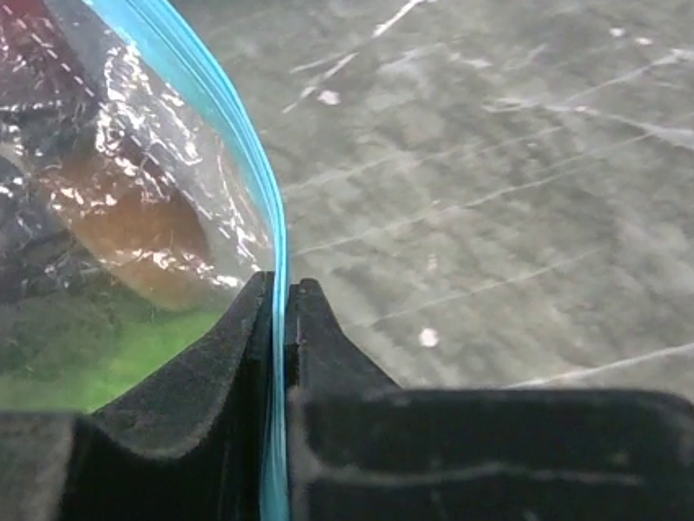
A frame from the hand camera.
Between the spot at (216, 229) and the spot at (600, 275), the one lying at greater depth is the spot at (600, 275).
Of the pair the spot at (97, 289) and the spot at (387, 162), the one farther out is the spot at (387, 162).
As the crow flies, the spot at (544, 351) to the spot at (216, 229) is 6.4 inches.
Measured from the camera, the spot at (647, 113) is 11.0 inches away.
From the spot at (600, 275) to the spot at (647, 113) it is 2.6 inches.
